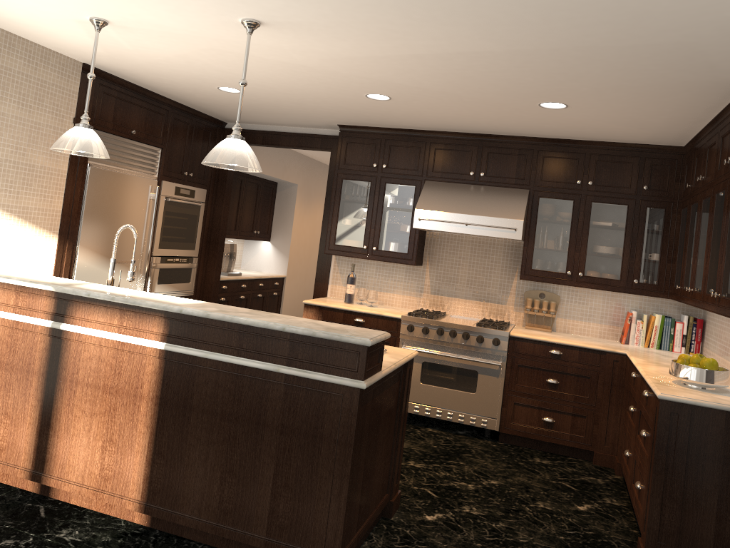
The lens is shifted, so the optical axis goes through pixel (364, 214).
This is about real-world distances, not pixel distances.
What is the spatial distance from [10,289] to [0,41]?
1754 mm

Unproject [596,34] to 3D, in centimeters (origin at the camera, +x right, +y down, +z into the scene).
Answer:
(107, -83, 292)

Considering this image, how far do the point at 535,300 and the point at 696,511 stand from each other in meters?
2.50

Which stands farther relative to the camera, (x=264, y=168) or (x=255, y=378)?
(x=264, y=168)

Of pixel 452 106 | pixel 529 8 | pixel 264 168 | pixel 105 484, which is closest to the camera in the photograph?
pixel 529 8

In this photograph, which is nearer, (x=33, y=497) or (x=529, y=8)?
(x=529, y=8)

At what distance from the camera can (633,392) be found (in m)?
4.39

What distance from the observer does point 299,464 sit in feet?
9.17

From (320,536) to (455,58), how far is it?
2521 millimetres

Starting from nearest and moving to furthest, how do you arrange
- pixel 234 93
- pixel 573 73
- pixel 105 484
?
pixel 105 484 → pixel 573 73 → pixel 234 93

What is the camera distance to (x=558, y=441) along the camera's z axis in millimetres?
5002

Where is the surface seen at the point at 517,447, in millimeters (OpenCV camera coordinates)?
(1231, 1885, 5090)

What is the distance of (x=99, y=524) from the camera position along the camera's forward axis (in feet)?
9.96

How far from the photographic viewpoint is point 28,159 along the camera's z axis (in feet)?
14.4

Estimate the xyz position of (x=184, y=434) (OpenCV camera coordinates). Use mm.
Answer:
(-850, 1037, 2974)

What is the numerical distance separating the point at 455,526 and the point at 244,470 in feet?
4.43

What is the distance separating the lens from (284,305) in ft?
28.4

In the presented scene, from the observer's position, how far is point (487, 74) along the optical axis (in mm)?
3783

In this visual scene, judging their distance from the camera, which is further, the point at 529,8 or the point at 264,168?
the point at 264,168

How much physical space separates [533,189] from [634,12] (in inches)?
117

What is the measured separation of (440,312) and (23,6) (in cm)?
404

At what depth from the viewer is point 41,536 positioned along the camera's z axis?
287 cm

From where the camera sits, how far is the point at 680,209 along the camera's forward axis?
5116 mm
